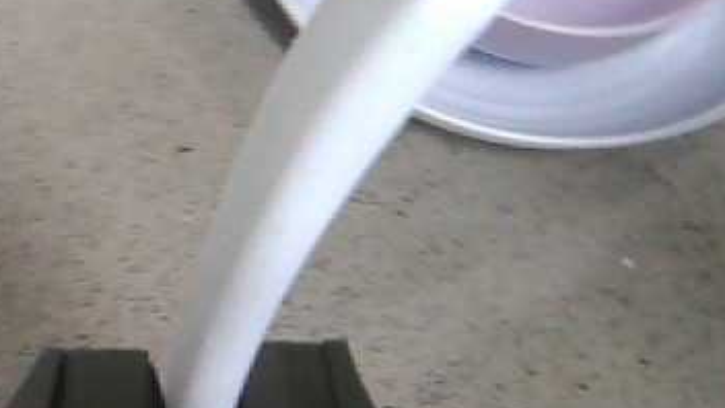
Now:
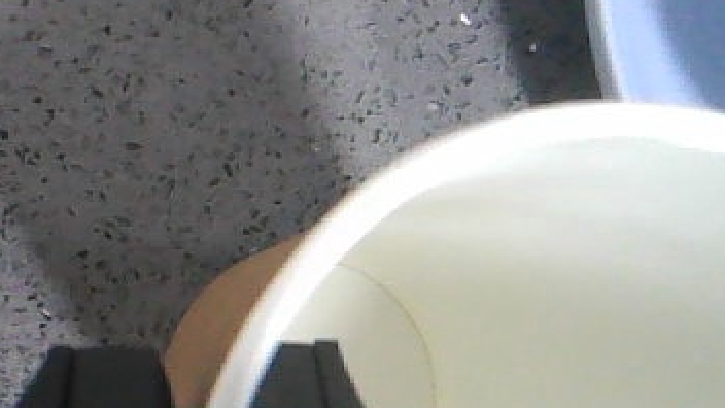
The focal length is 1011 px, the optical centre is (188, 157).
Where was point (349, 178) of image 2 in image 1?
[148, 45]
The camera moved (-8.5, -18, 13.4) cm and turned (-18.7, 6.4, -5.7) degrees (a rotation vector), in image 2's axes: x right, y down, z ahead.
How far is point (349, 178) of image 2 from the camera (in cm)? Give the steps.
Same point in image 1: (148, 45)
Lens distortion: small
Without the rotation = (148, 45) rotated by (18.7, -6.4, 5.7) degrees = (54, -328)
Parallax in y = -328 - 178 = -506 px
Pixels from centre = -328 - 157 = -485 px
Depth = (focal length * move down - pixels from centre * move ahead) / parallax = (1011 * (-18) - (-485) * 13.4) / (-506) = (-18198 - (-6499)) / (-506) = -11699 / (-506) = 23.1 cm
